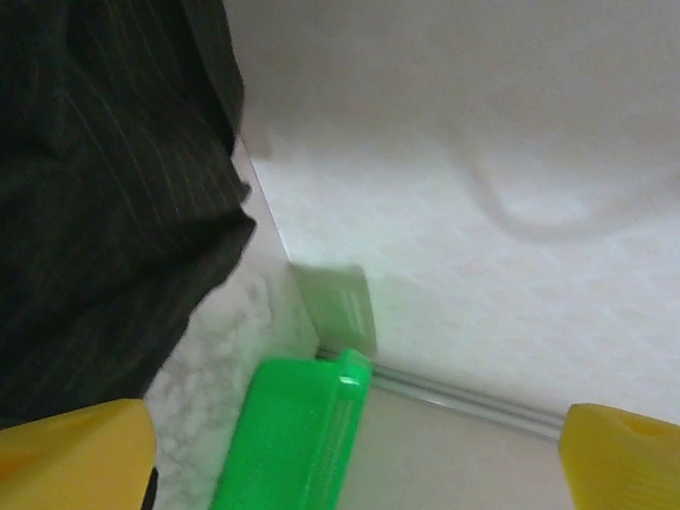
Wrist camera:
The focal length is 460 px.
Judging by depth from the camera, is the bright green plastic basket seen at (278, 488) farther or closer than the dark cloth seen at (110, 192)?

farther

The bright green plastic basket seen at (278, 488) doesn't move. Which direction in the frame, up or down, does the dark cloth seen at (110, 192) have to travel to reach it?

down

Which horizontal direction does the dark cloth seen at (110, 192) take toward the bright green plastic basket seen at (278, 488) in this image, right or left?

right

